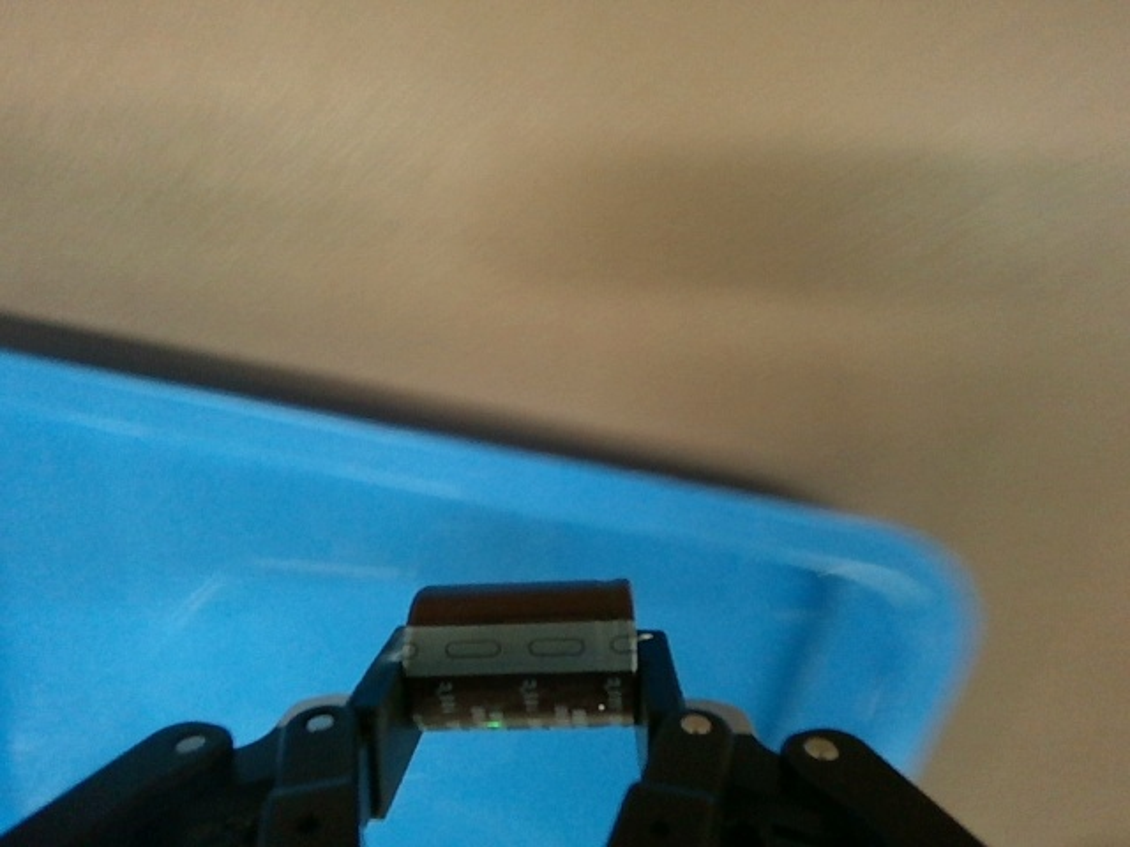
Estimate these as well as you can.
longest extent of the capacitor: 1.9 inches.
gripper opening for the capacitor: 1.1 inches.
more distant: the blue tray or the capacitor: The blue tray.
